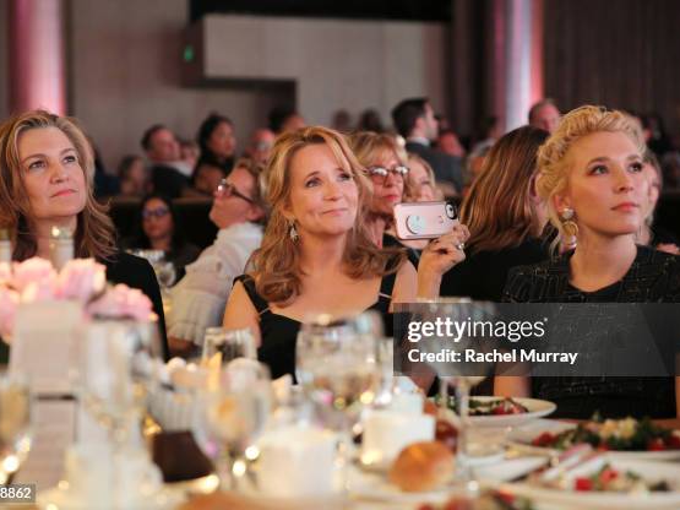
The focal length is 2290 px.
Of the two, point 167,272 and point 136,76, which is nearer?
point 167,272

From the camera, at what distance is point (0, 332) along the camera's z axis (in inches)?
132

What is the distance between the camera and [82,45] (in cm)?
2270

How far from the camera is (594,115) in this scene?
17.1 feet

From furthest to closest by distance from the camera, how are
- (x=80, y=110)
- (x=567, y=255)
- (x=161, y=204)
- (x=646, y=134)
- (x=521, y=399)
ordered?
1. (x=80, y=110)
2. (x=646, y=134)
3. (x=161, y=204)
4. (x=567, y=255)
5. (x=521, y=399)

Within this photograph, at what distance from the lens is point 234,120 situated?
75.6 feet

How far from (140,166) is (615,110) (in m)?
13.1

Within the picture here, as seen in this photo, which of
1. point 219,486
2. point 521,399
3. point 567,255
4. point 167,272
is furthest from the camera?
point 167,272

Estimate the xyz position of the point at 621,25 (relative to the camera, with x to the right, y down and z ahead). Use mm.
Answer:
(2869, -2339, 23308)

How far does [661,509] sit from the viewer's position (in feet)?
9.63

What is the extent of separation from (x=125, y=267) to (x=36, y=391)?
2934 millimetres

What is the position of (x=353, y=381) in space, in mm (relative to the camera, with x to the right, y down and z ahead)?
(19, 176, 3180)

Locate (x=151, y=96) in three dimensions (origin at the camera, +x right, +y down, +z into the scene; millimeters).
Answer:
(-1894, -1593, 22957)

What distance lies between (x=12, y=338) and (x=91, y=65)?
1968cm

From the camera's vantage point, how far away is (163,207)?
11312 mm

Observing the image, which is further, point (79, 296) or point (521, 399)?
point (521, 399)

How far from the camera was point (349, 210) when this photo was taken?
591 cm

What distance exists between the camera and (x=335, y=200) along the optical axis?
19.4ft

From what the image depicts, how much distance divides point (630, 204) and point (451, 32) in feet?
59.6

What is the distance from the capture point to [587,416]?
16.4ft

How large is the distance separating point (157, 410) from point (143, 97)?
1968 centimetres

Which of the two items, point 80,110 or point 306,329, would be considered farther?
point 80,110

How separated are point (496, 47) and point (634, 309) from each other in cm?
1606
